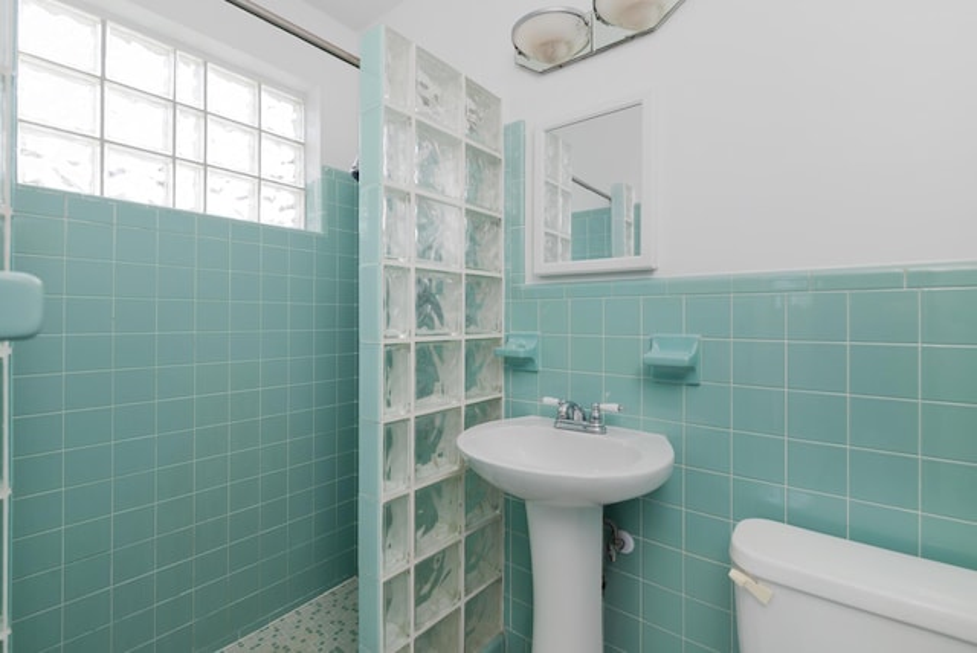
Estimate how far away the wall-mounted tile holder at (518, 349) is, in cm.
149.4
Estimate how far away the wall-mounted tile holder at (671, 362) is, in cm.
118.2
